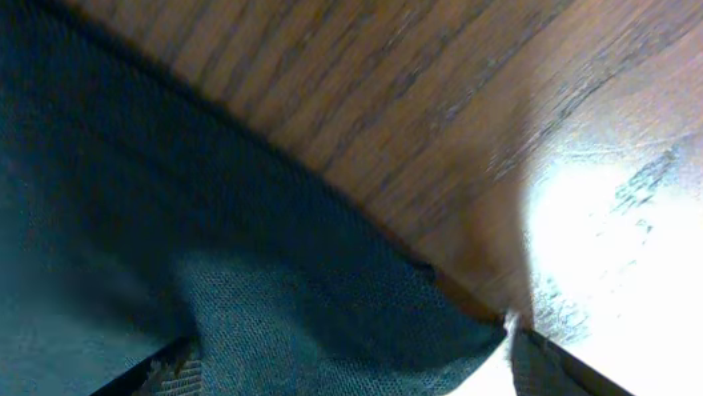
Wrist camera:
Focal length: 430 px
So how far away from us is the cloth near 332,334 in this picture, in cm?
9.3

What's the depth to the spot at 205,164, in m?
0.077

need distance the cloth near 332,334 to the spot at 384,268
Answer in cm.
2.0

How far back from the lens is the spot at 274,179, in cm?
7.7

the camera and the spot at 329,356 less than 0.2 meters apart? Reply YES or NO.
YES

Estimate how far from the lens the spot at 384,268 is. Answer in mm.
85

